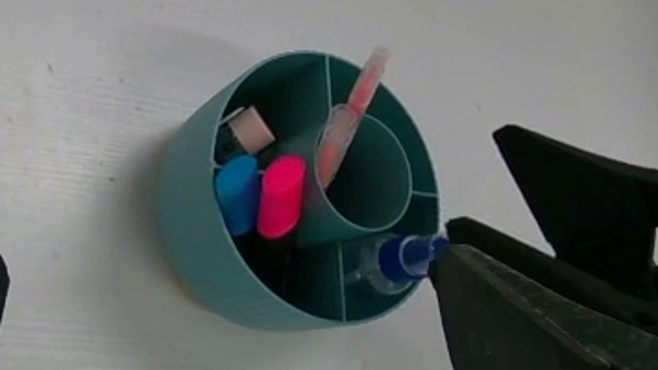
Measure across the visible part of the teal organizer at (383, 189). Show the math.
Real size ≈ 15.9 cm
Opposite edges: (158, 190), (437, 190)
Size in pixels = 437 - 158 = 279 px
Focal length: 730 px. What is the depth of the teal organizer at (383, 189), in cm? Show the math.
Distance = focal length · real size / size in pixels = 730 · 15.9 / 279 = 41.6 cm
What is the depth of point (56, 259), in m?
0.39
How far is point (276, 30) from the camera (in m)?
0.51
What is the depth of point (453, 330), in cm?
13.9
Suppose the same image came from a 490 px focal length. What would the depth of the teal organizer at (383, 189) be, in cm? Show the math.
Distance = focal length · real size / size in pixels = 490 · 15.9 / 279 = 27.9 cm
